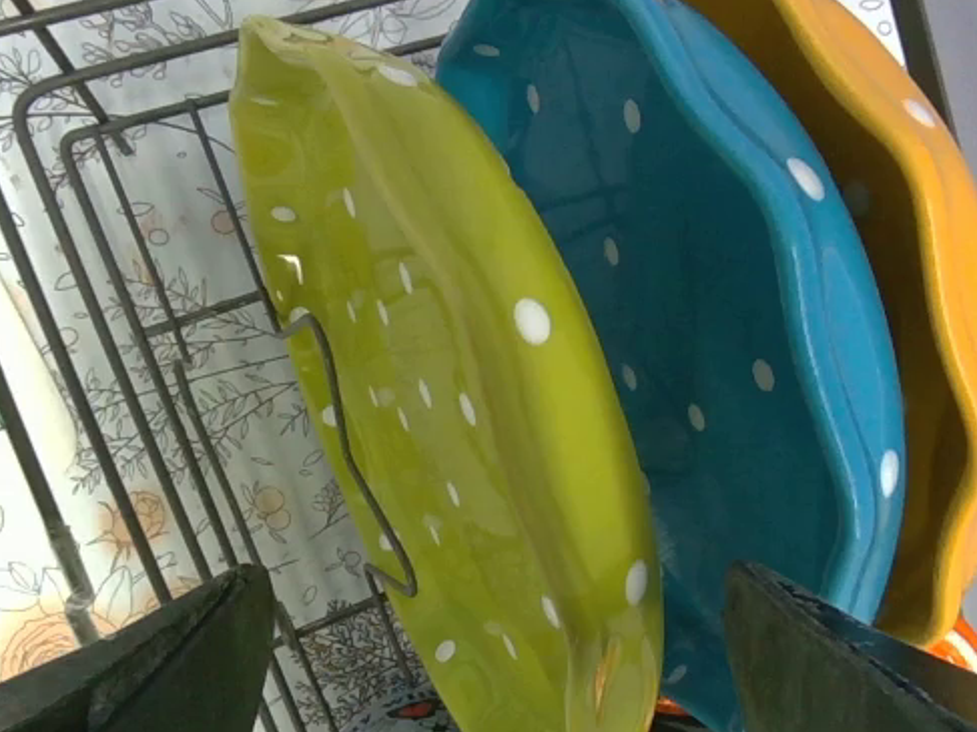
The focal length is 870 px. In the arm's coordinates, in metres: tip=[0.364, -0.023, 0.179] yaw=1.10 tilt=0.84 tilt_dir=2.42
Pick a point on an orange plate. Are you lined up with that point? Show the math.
Orange plate: at (925, 243)
Going straight down, the gripper lands at: (495, 579)
Error right in the image ≈ 0.069 m
Error up in the image ≈ 0.056 m
Image right, in the arm's axes = (cos(yaw), sin(yaw)) = (cos(1.10), sin(1.10)) = (0.454, 0.891)
Image up, in the arm's axes = (-sin(yaw), cos(yaw)) = (-0.891, 0.454)
Move = error right · image right + error up · image up = 0.069 · (0.454, 0.891) + 0.056 · (-0.891, 0.454) = (-0.019, 0.087) m
Goal = tip + move = (0.364, -0.023) + (-0.019, 0.087) = (0.345, 0.064) m
Length of the move = √((-0.019)² + 0.087²) = 0.089 m
Lined up (within 0.02 m)? 0.089 ≥ 0.02, so no
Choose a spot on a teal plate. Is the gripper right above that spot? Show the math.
Teal plate: at (727, 285)
Going straight down, the gripper lands at: (495, 579)
Error right in the image ≈ 0.048 m
Error up in the image ≈ 0.053 m
Image right, in the arm's axes = (cos(yaw), sin(yaw)) = (cos(1.10), sin(1.10)) = (0.454, 0.891)
Image up, in the arm's axes = (-sin(yaw), cos(yaw)) = (-0.891, 0.454)
Move = error right · image right + error up · image up = 0.048 · (0.454, 0.891) + 0.053 · (-0.891, 0.454) = (-0.025, 0.067) m
Goal = tip + move = (0.364, -0.023) + (-0.025, 0.067) = (0.339, 0.044) m
Length of the move = √((-0.025)² + 0.067²) = 0.072 m
Lined up (within 0.02 m)? 0.072 ≥ 0.02, so no
